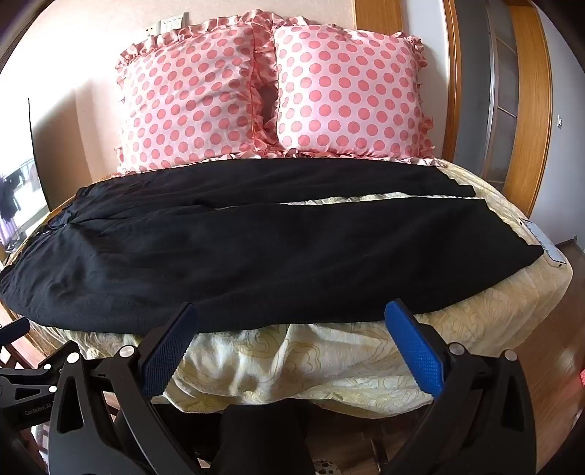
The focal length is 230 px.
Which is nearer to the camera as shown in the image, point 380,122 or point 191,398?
point 191,398

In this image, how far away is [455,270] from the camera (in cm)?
17.5

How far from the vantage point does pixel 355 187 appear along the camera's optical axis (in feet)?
1.070

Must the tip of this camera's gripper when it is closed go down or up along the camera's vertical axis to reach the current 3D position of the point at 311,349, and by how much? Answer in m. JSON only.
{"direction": "down", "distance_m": 0.037}

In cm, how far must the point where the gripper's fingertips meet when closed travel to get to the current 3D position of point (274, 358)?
4.3

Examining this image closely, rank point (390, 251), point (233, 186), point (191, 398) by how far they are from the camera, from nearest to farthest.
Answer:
point (191, 398)
point (390, 251)
point (233, 186)

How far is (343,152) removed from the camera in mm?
502

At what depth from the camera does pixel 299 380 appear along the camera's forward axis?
13.2 centimetres

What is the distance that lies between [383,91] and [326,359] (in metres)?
0.546

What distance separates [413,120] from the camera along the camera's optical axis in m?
0.447

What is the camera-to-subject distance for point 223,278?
0.178m

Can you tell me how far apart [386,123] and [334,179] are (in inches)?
9.41

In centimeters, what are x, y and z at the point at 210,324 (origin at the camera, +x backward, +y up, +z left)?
(-13.8, -5.9, 5.5)

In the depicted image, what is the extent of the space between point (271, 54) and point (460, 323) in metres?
0.654

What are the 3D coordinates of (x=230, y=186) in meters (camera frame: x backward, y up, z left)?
(-0.358, 0.086, 0.103)

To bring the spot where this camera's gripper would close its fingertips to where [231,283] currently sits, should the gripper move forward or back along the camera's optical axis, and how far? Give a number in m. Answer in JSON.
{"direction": "forward", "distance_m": 0.044}

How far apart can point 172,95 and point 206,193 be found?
37.6cm

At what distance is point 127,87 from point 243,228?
65.4 cm

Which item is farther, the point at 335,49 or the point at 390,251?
the point at 335,49

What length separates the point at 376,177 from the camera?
370mm

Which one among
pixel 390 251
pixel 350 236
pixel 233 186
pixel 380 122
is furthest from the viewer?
pixel 380 122

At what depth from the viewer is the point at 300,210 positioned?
0.859 feet

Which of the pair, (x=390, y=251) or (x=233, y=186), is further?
(x=233, y=186)

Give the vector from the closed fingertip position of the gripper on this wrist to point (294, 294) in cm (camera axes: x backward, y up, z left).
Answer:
(-2.6, -0.3, -0.1)

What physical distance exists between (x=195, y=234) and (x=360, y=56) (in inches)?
20.74

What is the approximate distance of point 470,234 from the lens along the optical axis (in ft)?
0.738

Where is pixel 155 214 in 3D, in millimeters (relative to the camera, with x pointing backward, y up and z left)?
(-264, 32, 186)
